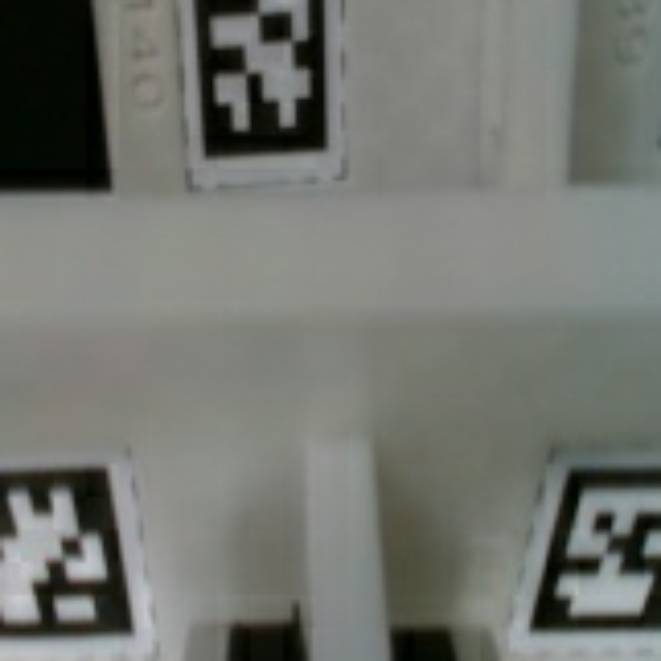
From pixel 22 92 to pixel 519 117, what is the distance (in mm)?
83

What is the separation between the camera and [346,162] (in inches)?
4.09

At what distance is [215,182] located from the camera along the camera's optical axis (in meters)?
0.104

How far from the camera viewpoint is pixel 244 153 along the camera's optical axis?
0.103 metres

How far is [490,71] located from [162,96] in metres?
0.050

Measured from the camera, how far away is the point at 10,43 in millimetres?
110

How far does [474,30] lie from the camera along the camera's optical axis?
9.9 centimetres

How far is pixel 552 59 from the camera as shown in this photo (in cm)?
8.7

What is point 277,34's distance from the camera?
9.9cm

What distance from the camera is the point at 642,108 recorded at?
4.06 inches

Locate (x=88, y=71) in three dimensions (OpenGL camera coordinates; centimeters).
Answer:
(-4.2, 2.6, -11.1)

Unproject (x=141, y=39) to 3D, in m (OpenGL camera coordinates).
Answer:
(-0.029, 0.025, -0.098)

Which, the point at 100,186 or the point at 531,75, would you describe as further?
the point at 100,186

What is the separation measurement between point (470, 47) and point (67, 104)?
0.226 feet

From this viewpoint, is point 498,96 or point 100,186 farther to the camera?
point 100,186

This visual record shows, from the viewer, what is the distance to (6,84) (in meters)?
0.111

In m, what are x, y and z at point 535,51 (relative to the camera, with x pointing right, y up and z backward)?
(0.027, 0.021, -0.087)

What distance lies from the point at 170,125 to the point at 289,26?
2.1cm

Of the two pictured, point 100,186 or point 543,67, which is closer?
point 543,67

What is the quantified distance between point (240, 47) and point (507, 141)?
0.132 ft
